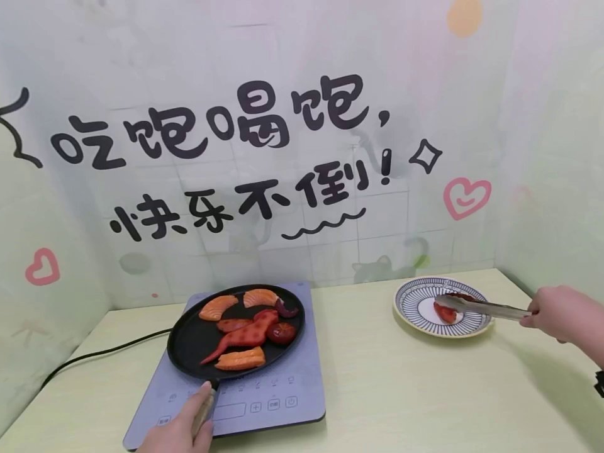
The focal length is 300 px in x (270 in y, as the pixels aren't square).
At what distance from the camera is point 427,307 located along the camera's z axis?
644 mm

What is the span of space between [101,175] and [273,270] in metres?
0.42

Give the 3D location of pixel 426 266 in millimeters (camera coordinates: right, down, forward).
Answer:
(321, 115, 753)

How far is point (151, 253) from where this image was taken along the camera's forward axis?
737mm

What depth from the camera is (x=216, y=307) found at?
25.36 inches

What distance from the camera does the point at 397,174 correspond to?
0.64 metres

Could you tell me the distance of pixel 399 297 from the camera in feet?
2.22

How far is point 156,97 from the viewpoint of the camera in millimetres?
564

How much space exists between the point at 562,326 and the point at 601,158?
329 mm

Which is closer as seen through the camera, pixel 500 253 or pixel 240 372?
pixel 240 372

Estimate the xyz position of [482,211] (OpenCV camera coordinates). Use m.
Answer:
(0.434, -0.039, 0.687)

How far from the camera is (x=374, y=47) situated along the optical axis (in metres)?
0.53

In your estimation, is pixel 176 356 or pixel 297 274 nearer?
pixel 176 356

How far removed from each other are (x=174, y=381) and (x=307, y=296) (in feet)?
0.95

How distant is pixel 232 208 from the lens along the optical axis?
2.172 feet

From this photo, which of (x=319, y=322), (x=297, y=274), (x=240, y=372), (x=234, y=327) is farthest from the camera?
(x=297, y=274)

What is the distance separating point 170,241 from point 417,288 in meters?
0.59

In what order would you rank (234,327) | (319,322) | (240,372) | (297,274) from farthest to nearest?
(297,274), (319,322), (234,327), (240,372)

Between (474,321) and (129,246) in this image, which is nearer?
(474,321)

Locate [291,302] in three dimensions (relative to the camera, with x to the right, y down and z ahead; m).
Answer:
(-0.021, 0.176, 0.636)

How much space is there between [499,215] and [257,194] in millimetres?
567

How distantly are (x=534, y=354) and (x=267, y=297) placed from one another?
20.22 inches

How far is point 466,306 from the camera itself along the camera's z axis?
565 mm
